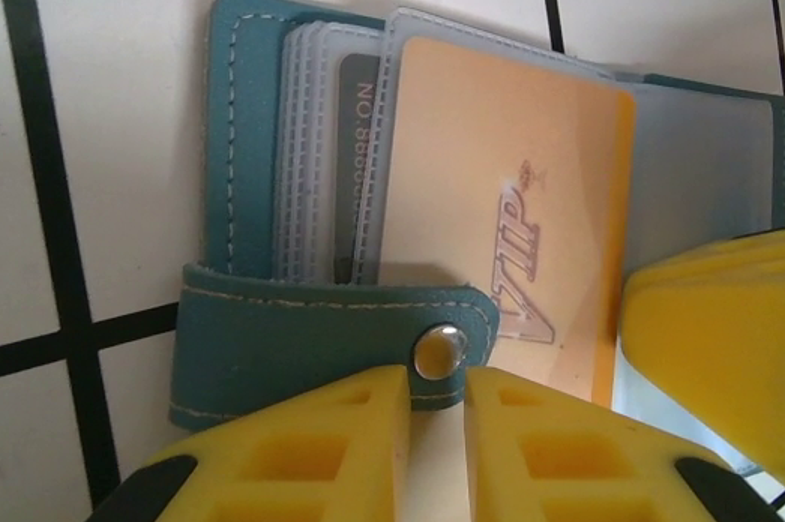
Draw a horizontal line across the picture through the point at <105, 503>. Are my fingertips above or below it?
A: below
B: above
B
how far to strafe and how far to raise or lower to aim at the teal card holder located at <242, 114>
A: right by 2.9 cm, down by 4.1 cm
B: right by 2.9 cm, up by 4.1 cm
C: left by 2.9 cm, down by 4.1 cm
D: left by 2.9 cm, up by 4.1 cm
D
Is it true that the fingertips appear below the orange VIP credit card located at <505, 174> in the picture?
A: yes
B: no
A
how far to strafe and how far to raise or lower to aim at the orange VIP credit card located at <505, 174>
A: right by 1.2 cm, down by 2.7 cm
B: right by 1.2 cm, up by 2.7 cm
B
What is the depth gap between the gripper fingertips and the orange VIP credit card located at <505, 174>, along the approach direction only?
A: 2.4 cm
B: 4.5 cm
A
